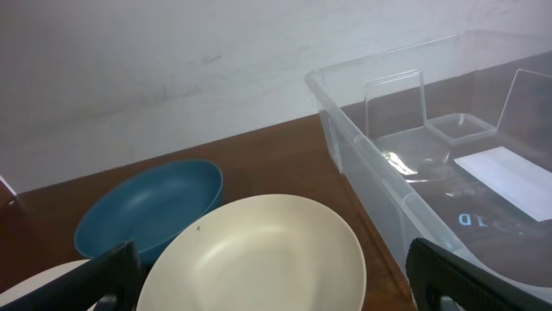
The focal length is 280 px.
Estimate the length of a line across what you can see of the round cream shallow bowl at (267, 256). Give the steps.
Physical size ≈ 19.4 cm
Edges: (163, 252), (361, 252)
Apparent size = 361 - 163 = 198 px
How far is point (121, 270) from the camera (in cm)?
8.4
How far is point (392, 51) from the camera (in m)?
0.416
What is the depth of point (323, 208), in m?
0.291
